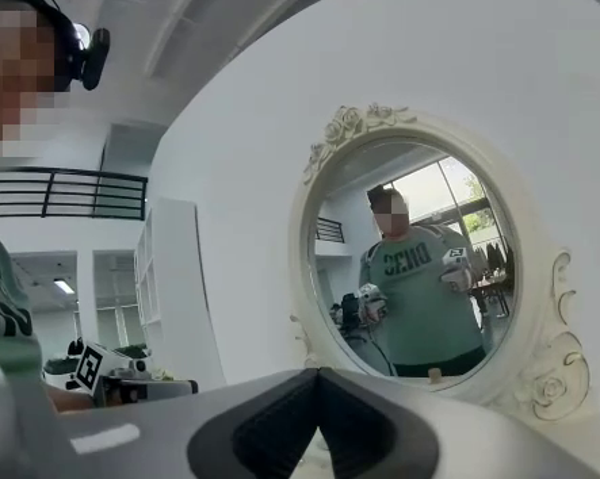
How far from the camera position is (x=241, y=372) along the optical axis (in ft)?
2.46

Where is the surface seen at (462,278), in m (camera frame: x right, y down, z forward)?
(0.298, 0.064, 0.306)

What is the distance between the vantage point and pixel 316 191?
0.52 m

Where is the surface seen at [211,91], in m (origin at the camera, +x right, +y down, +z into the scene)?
(-0.617, -1.033, 1.247)

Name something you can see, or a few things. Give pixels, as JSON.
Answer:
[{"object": "mirror", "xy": [408, 282]}]

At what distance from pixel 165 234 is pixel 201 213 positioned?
216 millimetres

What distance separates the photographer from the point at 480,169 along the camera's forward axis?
0.883 feet

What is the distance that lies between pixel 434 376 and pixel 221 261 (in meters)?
0.88

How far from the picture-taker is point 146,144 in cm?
346.5

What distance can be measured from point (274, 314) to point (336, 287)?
0.24m

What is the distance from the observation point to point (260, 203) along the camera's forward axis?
69.6cm

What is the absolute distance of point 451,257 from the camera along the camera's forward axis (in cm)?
32.4

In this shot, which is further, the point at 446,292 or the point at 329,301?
the point at 329,301

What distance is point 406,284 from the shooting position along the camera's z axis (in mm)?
382

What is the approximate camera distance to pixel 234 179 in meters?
0.83

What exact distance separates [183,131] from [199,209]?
40.72 inches

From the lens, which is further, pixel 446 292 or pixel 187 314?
pixel 187 314
